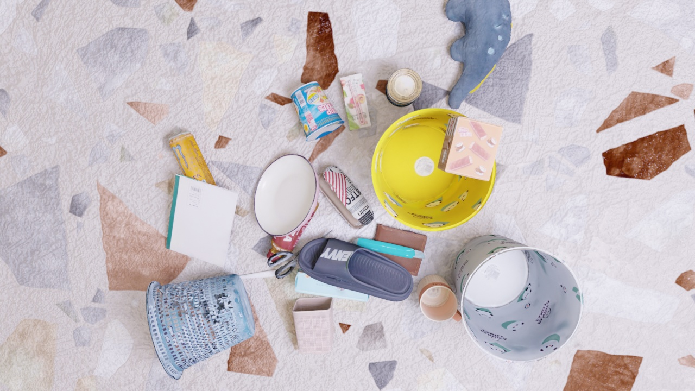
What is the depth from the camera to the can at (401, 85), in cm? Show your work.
Edges: (403, 68), (403, 106)
Actual size parallel to the image plane ≈ 8.5 cm
Size in pixels = 106 - 68 = 38 px
Focal length ≈ 500 px
Distance from the camera = focal length × actual size / size in pixels = 500 × 8.5 / 38 = 111.8 cm
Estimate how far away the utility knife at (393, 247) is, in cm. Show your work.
Edges: (353, 242), (424, 256)
Actual size parallel to the image plane ≈ 16.8 cm
Size in pixels = √((424 - 353)² + (256 - 242)²) = 72 px
Distance from the camera = focal length × actual size / size in pixels = 500 × 16.8 / 72 = 116.7 cm
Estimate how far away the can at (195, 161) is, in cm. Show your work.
Edges: (187, 132), (212, 184)
Actual size parallel to the image plane ≈ 13.7 cm
Size in pixels = √((212 - 187)² + (184 - 132)²) = 58 px
Distance from the camera = focal length × actual size / size in pixels = 500 × 13.7 / 58 = 118.1 cm
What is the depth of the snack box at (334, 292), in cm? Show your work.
Edges: (295, 276), (367, 301)
Actual size parallel to the image plane ≈ 17.8 cm
Size in pixels = √((367 - 295)² + (301 - 276)²) = 76 px
Distance from the camera = focal length × actual size / size in pixels = 500 × 17.8 / 76 = 117.1 cm
